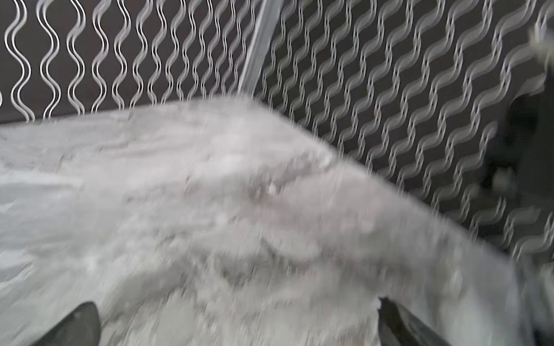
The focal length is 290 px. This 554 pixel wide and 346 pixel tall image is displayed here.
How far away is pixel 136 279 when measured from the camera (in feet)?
1.01

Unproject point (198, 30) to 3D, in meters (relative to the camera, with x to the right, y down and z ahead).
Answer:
(-0.184, -0.307, 0.622)

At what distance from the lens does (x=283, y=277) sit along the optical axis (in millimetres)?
401

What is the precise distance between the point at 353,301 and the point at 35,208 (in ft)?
1.41

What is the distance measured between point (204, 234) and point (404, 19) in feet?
1.95

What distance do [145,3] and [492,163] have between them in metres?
0.56

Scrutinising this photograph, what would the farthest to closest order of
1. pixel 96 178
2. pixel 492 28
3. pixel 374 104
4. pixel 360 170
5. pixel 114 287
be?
1. pixel 360 170
2. pixel 374 104
3. pixel 492 28
4. pixel 96 178
5. pixel 114 287

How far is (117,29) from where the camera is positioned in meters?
0.47

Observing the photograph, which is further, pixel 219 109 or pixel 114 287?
pixel 219 109

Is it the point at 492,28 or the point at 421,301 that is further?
the point at 492,28

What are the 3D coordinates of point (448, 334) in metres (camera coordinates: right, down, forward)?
(0.231, 0.206, 0.440)

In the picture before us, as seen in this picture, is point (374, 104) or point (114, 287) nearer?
point (114, 287)

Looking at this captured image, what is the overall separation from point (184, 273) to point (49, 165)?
0.26 metres

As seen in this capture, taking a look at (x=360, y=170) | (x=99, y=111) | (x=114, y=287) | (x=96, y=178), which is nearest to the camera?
(x=114, y=287)

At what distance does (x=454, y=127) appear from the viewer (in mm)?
644

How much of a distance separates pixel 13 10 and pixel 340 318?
0.58m

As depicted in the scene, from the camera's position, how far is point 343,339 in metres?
0.36

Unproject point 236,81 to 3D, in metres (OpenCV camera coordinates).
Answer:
(-0.125, -0.257, 0.830)

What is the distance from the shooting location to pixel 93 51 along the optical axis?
0.45 meters

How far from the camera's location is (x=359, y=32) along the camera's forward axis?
0.70m

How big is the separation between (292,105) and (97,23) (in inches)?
20.91

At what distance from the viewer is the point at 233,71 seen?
0.79 m

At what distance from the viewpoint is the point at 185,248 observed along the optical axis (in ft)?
1.21
